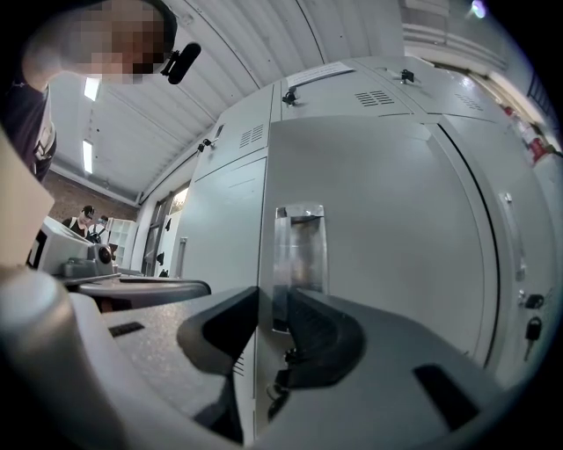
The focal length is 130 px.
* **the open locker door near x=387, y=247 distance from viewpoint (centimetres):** 10.7
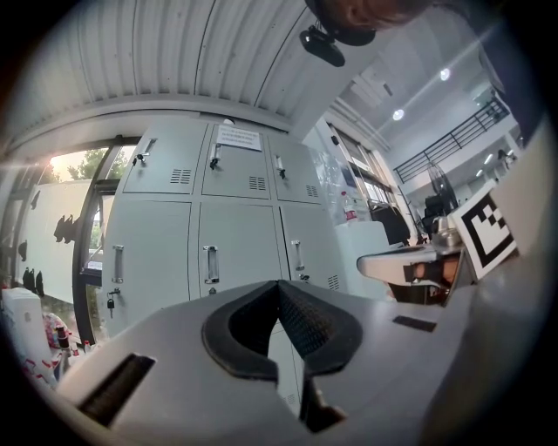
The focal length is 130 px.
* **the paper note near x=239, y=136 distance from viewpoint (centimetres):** 57.1
